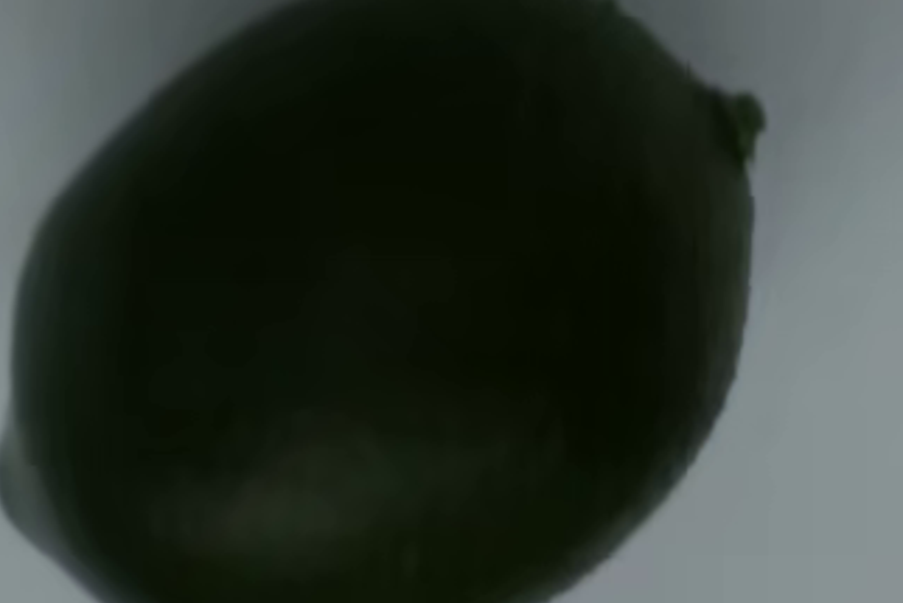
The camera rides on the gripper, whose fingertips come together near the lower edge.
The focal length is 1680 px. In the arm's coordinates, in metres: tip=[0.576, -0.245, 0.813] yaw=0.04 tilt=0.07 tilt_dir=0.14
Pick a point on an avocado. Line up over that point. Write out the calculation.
Avocado: pixel (382, 312)
Where the gripper would land: (359, 434)
Gap right in the image ≈ 0.002 m
Gap up in the image ≈ 0.009 m
Image right, in the arm's axes = (cos(yaw), sin(yaw)) = (cos(0.04), sin(0.04)) = (0.999, 0.040)
Image up, in the arm's axes = (-sin(yaw), cos(yaw)) = (-0.040, 0.999)
Move = gap right * image right + gap up * image up = 0.002 * (0.999, 0.040) + 0.009 * (-0.040, 0.999) = (0.002, 0.009) m
Target = tip + move = (0.576, -0.245) + (0.002, 0.009) = (0.578, -0.236) m
Distance to move = sqrt(0.002^2 + 0.009^2) = 0.009 m
Lined up already (within 0.02 m)? 0.009 < 0.02, so yes
